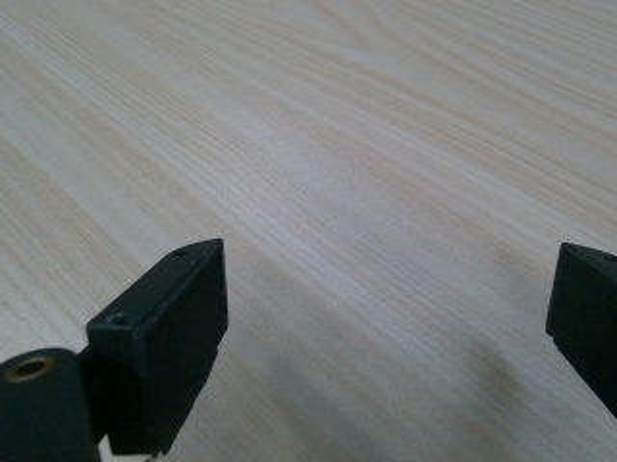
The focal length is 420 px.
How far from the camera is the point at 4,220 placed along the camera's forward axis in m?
0.147

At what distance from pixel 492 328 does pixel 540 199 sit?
0.171ft

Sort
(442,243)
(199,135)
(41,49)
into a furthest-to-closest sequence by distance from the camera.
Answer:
1. (41,49)
2. (199,135)
3. (442,243)

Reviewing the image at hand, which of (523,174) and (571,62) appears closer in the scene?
(523,174)

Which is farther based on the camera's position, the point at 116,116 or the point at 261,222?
the point at 116,116

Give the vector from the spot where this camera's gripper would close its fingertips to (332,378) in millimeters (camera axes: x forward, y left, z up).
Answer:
(2, 12, -31)

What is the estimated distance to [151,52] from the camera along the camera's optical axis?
0.623 ft

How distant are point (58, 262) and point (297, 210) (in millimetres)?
76

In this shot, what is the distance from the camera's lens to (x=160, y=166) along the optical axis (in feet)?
0.509

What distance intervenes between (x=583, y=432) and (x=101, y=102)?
0.652 feet

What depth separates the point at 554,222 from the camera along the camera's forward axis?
0.435 feet

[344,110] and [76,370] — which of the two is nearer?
[76,370]

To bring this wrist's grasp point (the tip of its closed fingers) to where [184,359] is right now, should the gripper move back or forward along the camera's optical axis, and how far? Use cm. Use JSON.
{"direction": "back", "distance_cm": 3.3}

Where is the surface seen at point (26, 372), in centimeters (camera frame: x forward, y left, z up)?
(6.4, 4.1, -2.1)

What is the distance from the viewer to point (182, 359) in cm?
7.7

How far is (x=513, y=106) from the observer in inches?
6.34

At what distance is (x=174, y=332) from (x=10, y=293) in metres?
0.089

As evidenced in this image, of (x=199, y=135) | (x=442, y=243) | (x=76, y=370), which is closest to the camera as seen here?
(x=76, y=370)

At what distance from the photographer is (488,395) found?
10.7cm

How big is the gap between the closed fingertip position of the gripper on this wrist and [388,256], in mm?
20

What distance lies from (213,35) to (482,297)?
6.39 inches

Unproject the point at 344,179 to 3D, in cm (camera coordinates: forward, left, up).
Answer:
(14.7, -1.3, 1.8)

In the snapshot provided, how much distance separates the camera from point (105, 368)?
0.218 ft

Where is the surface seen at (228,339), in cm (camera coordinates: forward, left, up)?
(12.0, 2.2, -3.1)

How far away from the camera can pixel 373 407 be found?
0.355ft

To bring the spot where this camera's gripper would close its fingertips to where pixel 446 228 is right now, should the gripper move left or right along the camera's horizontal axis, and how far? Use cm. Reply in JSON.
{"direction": "right", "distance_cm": 2.6}
